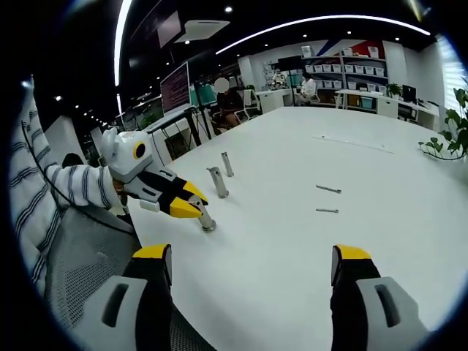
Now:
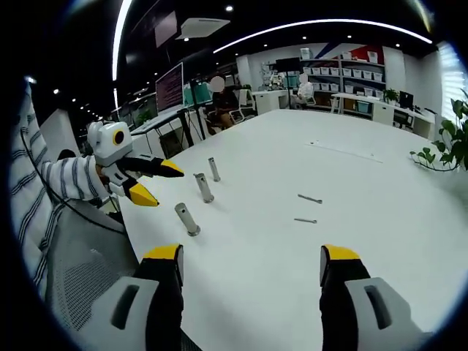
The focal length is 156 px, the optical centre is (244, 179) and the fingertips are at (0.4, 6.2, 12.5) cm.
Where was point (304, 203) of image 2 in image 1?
[324, 194]
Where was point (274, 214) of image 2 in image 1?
[294, 206]
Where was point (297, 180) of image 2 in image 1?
[311, 173]
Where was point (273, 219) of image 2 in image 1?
[293, 210]
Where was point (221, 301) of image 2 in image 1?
[230, 299]
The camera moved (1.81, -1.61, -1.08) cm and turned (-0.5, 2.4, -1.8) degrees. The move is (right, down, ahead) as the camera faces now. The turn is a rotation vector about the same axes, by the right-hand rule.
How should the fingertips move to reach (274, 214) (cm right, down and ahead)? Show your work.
Match in image 1: (294, 206)
Lens distortion: too large to triangulate
Depth ≈ 27.2 cm
Right of the camera ≈ 5.5 cm
Down from the camera ≈ 6.4 cm
Offset = (right, down, depth) - fingertips = (5.5, 6.4, 27.2) - (0.4, 6.2, 12.5) = (5.1, 0.2, 14.7) cm
Would the fingertips close on that exact spot? no
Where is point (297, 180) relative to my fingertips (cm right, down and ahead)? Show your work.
Match in image 1: (311, 173)
Lens distortion: small
With the camera's turn undone = (311, 173) rotated by (0.5, -2.4, 1.8) degrees = (304, 174)
Disparity in x = 304 - 297 = 7 px, too small to triangulate
Depth ≈ 34.1 cm
Right of the camera ≈ 12.1 cm
Down from the camera ≈ 0.2 cm
Offset = (right, down, depth) - fingertips = (12.1, 0.2, 34.1) - (0.4, 6.2, 12.5) = (11.7, -6.0, 21.6) cm
Would the fingertips close on that exact spot? no
